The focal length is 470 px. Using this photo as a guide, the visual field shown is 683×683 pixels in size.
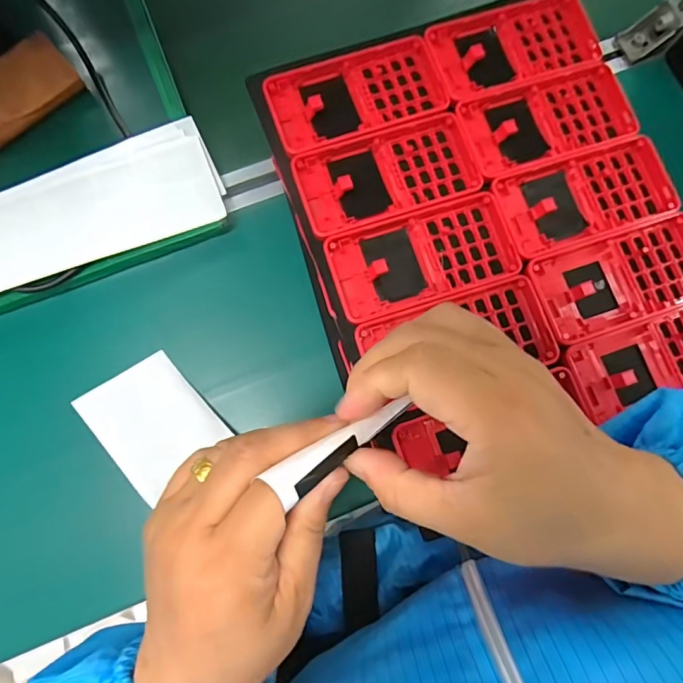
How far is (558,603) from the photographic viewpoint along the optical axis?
0.618 ft

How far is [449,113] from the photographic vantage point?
0.336 metres

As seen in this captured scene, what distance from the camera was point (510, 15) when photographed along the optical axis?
0.358 metres

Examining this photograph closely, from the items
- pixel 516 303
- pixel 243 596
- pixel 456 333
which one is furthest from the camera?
pixel 516 303

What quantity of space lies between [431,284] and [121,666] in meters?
0.263

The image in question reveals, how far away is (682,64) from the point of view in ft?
1.624

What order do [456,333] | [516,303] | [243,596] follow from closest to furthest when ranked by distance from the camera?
1. [243,596]
2. [456,333]
3. [516,303]

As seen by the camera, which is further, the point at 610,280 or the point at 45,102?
the point at 45,102

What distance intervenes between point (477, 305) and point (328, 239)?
4.31 inches

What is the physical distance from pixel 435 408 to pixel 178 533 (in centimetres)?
10.8

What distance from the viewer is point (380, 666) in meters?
0.184

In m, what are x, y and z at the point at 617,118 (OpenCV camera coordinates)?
(0.203, -0.164, 0.349)

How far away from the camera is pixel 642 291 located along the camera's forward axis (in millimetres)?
324

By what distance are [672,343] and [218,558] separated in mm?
314

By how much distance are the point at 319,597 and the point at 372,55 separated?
1.254 ft

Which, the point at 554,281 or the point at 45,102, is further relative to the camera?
the point at 45,102

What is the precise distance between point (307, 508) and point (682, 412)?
162 millimetres

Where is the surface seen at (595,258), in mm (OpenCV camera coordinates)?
(177, -57, 330)

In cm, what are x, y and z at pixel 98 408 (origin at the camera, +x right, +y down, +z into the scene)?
(-19.6, 5.4, 38.2)

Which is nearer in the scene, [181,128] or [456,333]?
[456,333]

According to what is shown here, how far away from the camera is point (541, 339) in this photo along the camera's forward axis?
12.26 inches

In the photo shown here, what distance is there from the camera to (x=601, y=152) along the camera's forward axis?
34.2cm

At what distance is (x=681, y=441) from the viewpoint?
19.6cm
